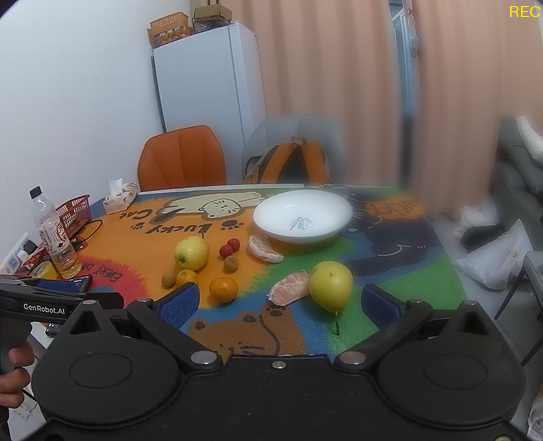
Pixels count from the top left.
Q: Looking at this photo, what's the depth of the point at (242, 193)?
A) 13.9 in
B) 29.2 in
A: B
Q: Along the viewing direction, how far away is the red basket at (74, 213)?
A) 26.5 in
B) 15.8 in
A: A
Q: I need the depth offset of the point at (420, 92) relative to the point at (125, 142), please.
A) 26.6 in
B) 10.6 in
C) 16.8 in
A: B
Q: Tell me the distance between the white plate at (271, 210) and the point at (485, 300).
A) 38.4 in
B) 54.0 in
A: B
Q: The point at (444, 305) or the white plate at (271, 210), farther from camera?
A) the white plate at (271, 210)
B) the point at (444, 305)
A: A
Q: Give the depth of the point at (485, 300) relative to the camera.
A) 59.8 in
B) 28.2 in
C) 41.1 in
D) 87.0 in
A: C
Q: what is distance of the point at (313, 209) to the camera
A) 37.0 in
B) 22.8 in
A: B
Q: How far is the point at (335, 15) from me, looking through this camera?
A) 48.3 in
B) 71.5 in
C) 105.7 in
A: A
